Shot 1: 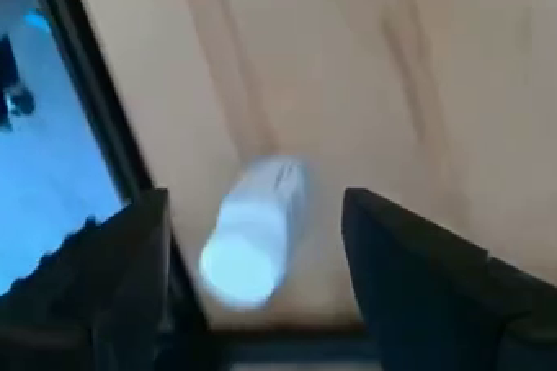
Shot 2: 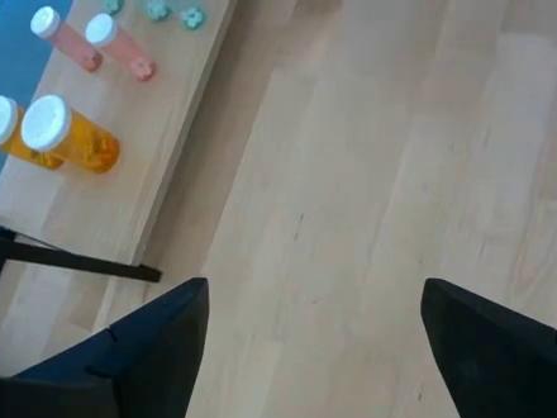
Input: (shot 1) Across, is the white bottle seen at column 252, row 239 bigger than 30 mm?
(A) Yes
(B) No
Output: (A)
